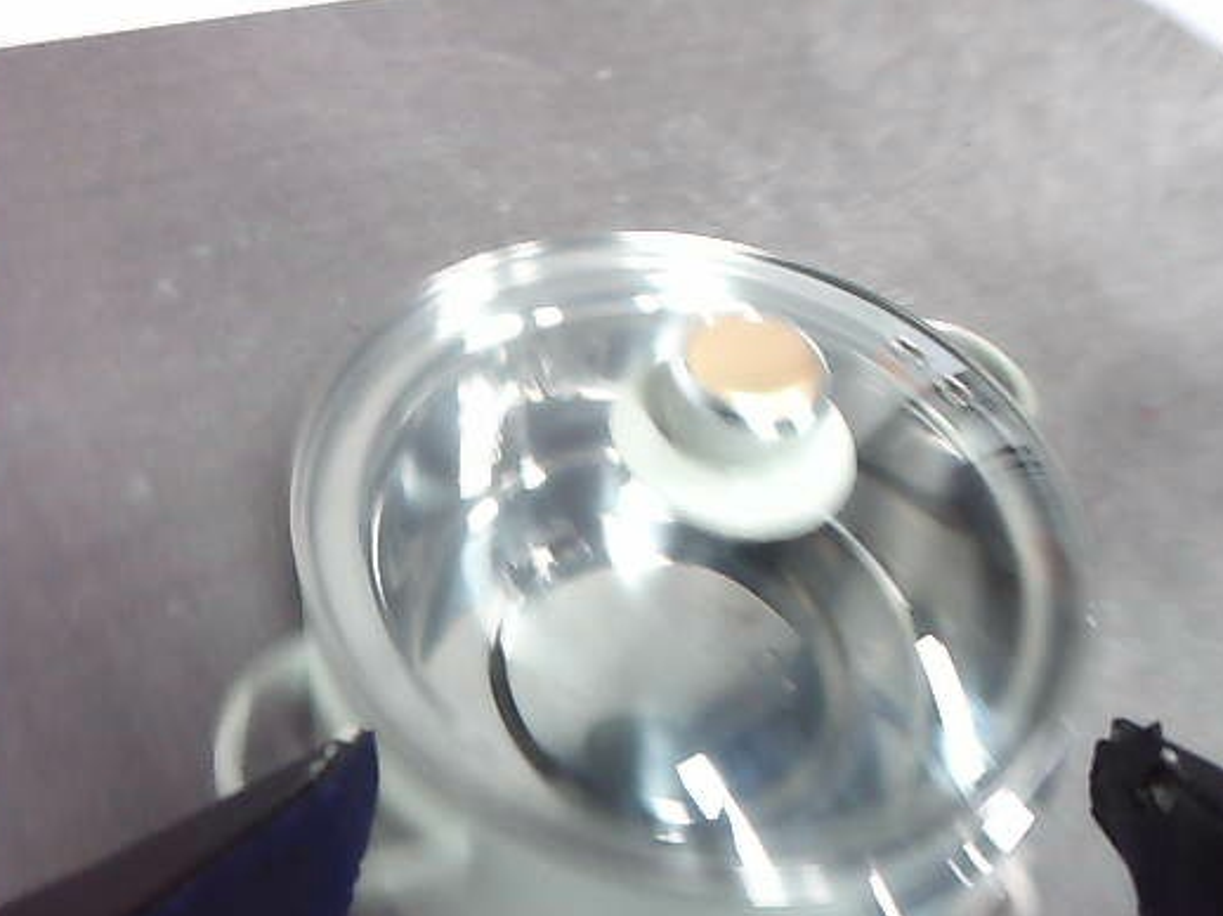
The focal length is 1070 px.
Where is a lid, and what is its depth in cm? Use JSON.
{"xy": [789, 643], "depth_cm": 44.4}
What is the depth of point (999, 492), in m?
0.373
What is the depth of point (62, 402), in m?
0.471
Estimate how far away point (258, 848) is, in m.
0.101
